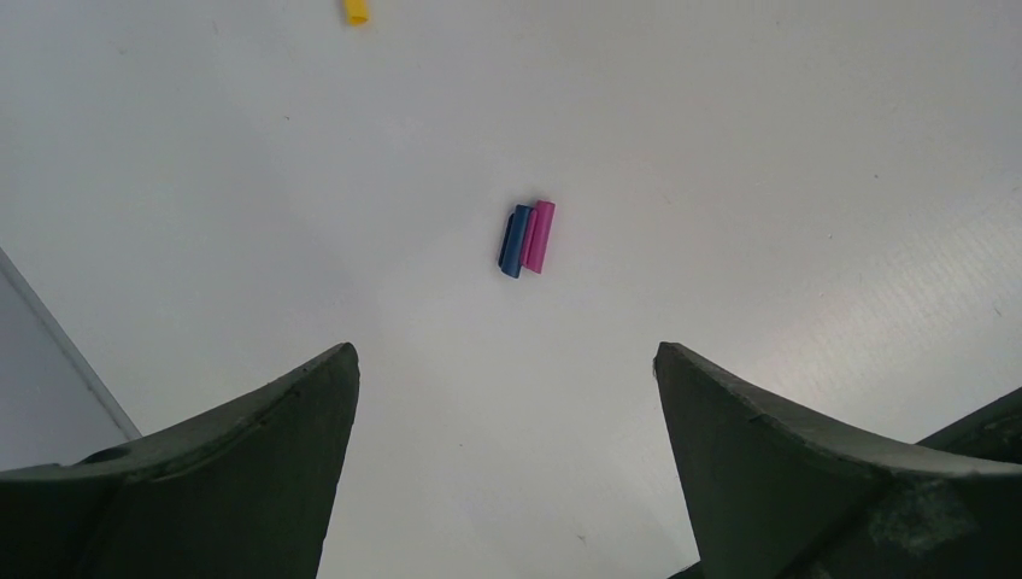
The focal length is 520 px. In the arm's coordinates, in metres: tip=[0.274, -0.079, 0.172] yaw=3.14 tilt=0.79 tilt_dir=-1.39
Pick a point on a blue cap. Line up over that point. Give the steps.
Blue cap: at (516, 240)
Where the gripper would land: (560, 291)
Gap right in the picture ≈ -0.025 m
Gap up in the picture ≈ 0.030 m
Picture right, in the arm's axes = (cos(yaw), sin(yaw)) = (cos(3.14), sin(3.14)) = (-1.000, 0.002)
Picture up, in the arm's axes = (-sin(yaw), cos(yaw)) = (-0.002, -1.000)
Move = gap right × picture right + gap up × picture up = -0.025 × (-1.000, 0.002) + 0.030 × (-0.002, -1.000) = (0.025, -0.030) m
Target = tip + move = (0.274, -0.079) + (0.025, -0.030) = (0.299, -0.109) m
Distance to move = √(0.025² + (-0.030)²) = 0.039 m
Lined up before moving (within 0.02 m)? 0.039 ≥ 0.02, so no
